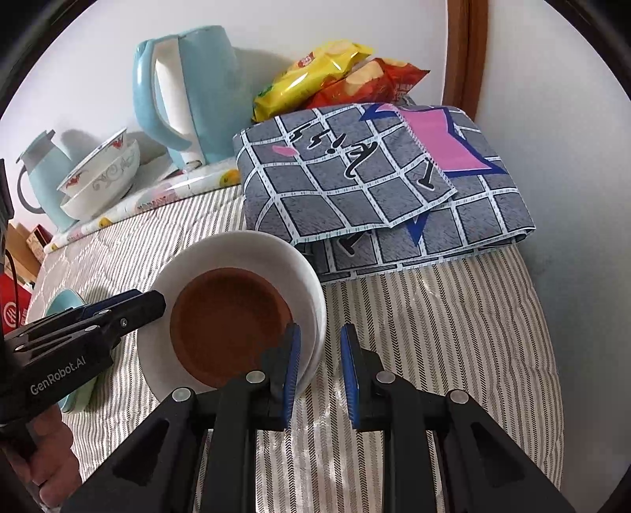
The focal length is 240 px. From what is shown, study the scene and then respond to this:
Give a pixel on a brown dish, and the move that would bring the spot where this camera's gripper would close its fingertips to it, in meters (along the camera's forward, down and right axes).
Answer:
[225, 320], offset (0.004, -0.007, -0.057)

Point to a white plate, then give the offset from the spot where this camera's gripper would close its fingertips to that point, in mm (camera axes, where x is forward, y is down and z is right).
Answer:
[245, 253], offset (24, -47, -50)

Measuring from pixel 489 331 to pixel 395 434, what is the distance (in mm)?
158

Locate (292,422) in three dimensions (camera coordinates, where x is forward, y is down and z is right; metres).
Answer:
(0.142, 0.105, -0.019)

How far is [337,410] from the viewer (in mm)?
145

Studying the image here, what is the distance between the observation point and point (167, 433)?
46 mm

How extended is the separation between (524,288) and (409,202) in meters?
0.142

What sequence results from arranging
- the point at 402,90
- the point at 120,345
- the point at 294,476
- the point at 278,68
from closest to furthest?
the point at 294,476, the point at 120,345, the point at 402,90, the point at 278,68

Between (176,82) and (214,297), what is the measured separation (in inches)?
10.24

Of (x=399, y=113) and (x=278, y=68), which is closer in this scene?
(x=399, y=113)

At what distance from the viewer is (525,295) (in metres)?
0.167

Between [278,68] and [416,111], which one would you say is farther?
[278,68]

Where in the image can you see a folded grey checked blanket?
(375, 178)

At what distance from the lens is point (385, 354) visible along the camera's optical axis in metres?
0.161

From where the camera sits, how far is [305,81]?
24.7 centimetres

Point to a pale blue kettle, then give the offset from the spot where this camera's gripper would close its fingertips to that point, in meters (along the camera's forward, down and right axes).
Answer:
(185, 91), offset (0.067, -0.246, -0.160)

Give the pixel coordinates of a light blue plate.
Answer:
(67, 302)

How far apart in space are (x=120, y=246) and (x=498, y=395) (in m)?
0.455

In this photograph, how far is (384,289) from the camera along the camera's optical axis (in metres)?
0.186

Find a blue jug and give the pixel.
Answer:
(43, 178)

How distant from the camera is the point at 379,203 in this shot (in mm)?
194

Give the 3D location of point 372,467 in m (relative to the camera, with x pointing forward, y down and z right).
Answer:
(0.120, 0.132, 0.035)

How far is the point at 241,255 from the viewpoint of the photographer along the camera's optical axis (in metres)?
0.154
